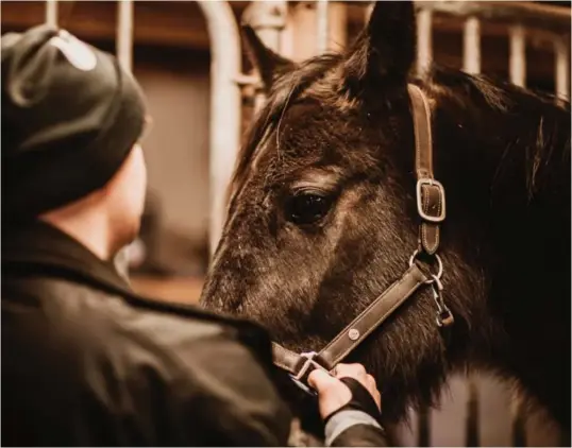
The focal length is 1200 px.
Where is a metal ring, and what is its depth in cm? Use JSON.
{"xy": [439, 266], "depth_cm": 145.3}
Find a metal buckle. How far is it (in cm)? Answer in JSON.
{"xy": [421, 200], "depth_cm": 145.1}
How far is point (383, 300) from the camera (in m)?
1.437
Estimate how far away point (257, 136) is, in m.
1.521
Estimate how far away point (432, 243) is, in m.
1.449
